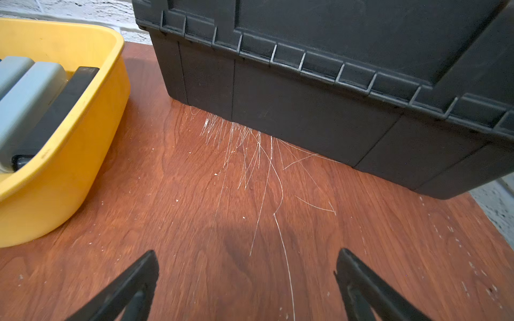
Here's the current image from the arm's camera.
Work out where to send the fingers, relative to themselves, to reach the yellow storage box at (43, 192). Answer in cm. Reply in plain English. About 13.0 centimetres to the left, 2.0 centimetres up and 2.8 centimetres forward.
